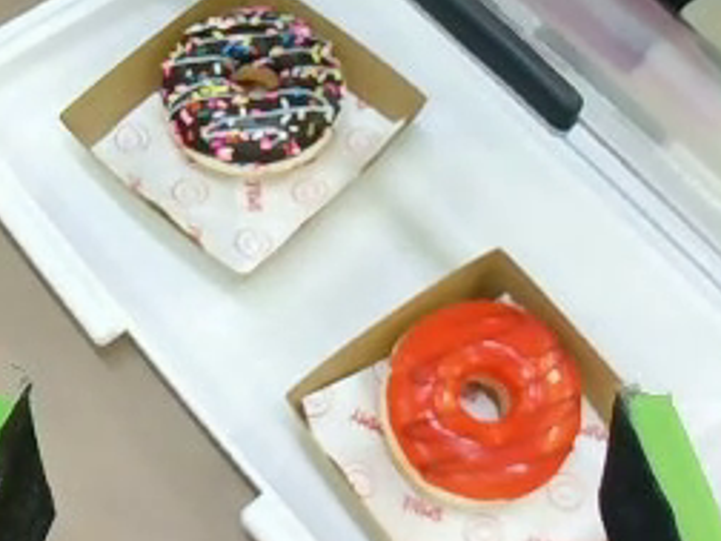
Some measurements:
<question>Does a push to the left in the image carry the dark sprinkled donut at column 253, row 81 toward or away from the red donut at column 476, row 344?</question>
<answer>away from</answer>
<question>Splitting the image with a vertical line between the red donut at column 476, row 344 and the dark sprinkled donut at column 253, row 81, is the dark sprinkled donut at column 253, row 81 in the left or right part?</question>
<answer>left</answer>
